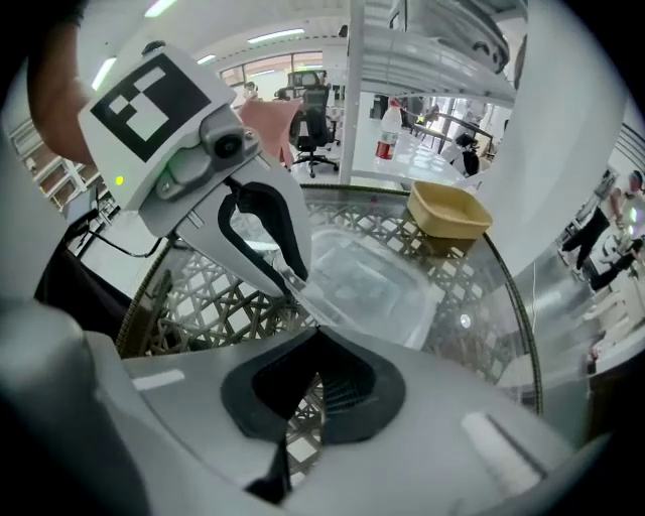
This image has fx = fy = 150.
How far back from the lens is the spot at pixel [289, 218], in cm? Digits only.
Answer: 12.0
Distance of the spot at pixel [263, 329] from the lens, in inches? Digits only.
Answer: 6.0
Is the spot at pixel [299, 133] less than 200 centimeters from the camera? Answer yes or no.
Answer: yes
